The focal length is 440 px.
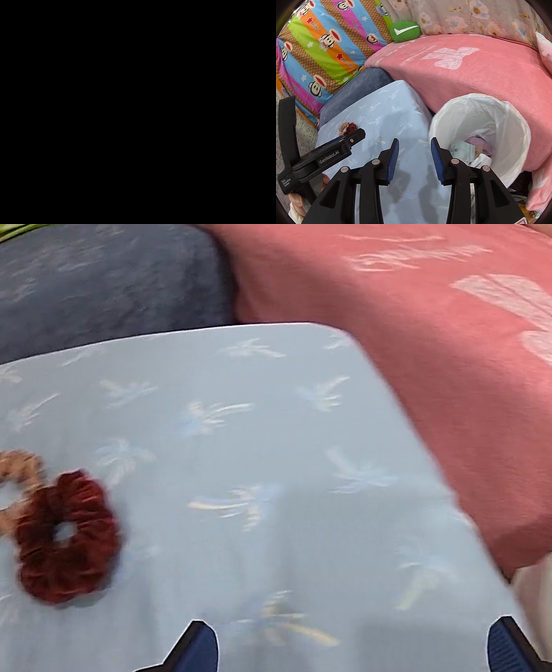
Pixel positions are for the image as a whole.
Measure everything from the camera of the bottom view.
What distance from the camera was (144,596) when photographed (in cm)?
22.9

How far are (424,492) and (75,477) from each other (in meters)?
0.23

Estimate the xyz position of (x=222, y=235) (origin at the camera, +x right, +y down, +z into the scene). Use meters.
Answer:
(-0.097, -0.343, 0.648)

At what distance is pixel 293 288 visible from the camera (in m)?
0.56

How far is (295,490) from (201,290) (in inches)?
21.13

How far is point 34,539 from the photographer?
221 millimetres

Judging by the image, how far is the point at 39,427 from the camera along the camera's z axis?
1.055ft

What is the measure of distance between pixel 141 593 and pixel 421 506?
0.619 feet

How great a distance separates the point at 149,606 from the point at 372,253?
0.46 meters

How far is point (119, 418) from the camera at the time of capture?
0.33 meters

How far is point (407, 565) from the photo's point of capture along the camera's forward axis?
0.816 ft

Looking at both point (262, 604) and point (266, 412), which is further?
point (266, 412)

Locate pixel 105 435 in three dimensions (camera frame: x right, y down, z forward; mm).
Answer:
(-130, -12, 316)

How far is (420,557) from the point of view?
0.830 ft

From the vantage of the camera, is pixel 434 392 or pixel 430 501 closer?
pixel 430 501

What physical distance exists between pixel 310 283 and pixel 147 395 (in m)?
0.28

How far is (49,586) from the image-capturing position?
8.27 inches

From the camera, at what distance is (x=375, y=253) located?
489mm

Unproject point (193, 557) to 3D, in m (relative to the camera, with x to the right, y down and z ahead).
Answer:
(-0.050, 0.063, 0.248)

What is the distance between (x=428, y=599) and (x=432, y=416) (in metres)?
0.26

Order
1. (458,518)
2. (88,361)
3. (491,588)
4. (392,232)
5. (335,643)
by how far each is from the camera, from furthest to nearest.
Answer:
1. (392,232)
2. (88,361)
3. (458,518)
4. (491,588)
5. (335,643)

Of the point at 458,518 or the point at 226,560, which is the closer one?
the point at 226,560

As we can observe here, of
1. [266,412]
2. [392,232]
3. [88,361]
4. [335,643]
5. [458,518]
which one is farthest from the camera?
[392,232]
